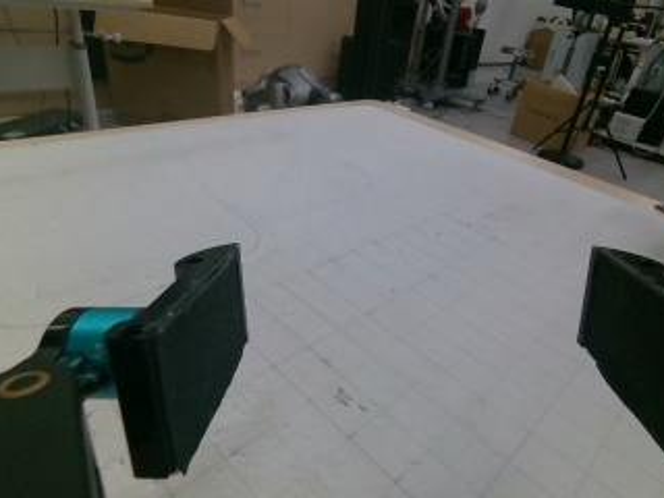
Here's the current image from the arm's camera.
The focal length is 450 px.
In this photo, of pixel (191, 438) and the white gridded sheet near (366, 270), the one closer to the camera is pixel (191, 438).
Pixel (160, 349) is at a depth of 6.7 centimeters.
The range offset of pixel (584, 96) beyond pixel (407, 214) is 210.6 centimeters.
The range from the camera to pixel (480, 418) is 18.5 centimeters.
Pixel (399, 453) sits 16.8 centimeters from the camera.
